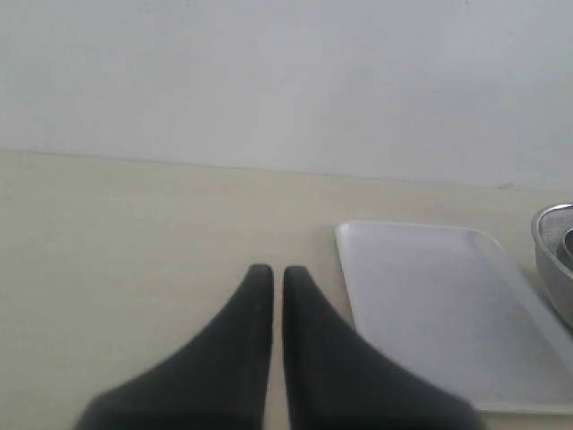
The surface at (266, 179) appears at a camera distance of 65.9 centimetres.
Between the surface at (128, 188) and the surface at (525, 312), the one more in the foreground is the surface at (525, 312).
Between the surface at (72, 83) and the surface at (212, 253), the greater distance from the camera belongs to the surface at (72, 83).
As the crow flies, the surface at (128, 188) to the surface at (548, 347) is 50.9 centimetres.
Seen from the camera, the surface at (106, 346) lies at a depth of 35.6 centimetres.
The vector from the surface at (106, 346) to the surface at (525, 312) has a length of 39.4 centimetres.
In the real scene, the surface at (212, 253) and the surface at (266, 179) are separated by 20.5 centimetres, point to point.
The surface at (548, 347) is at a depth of 40.6 centimetres.
